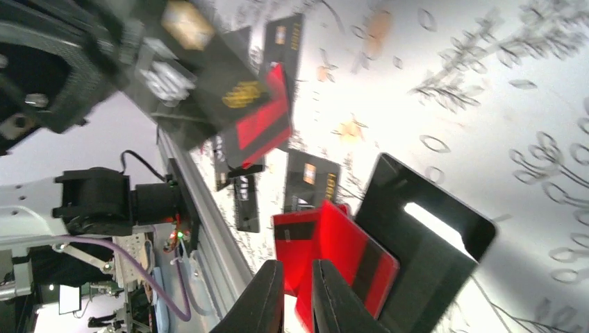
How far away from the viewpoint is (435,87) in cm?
10.6

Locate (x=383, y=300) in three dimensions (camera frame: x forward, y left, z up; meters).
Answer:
(0.127, -0.037, -0.056)

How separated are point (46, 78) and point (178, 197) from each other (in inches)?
12.68

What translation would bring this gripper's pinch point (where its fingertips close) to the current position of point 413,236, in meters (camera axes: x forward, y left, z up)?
(0.020, -0.044, 0.008)

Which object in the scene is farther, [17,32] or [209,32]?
[17,32]

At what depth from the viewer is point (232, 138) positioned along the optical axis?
281 millimetres

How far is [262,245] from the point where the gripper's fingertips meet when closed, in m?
0.14

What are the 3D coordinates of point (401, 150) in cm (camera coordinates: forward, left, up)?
(12.0, -4.3, 0.8)

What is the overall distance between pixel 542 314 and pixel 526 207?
2.9 cm

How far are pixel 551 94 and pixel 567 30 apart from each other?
16 millimetres

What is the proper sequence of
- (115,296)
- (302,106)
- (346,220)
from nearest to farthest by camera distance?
(346,220) < (302,106) < (115,296)

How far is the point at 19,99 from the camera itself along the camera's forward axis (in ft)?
0.47

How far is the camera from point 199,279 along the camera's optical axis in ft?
1.27

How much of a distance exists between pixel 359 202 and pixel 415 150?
1.52 inches

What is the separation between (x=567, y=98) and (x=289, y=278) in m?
0.17

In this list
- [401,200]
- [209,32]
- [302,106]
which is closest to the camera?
[209,32]

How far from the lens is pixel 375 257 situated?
12.9 centimetres

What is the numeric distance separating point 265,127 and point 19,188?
13.40 inches

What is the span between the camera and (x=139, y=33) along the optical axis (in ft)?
0.28

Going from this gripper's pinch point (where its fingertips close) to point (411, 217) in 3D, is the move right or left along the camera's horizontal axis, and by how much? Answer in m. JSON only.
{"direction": "right", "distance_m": 0.043}

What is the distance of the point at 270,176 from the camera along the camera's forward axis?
0.716ft

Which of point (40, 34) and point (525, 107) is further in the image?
point (40, 34)

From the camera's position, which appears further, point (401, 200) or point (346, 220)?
point (346, 220)

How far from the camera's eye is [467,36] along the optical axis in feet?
0.32

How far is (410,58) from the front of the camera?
0.12 m

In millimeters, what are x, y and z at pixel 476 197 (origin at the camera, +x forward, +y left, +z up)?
(95, -58, -9)

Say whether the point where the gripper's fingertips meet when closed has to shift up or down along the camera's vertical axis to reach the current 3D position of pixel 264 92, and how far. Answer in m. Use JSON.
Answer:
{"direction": "up", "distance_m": 0.054}
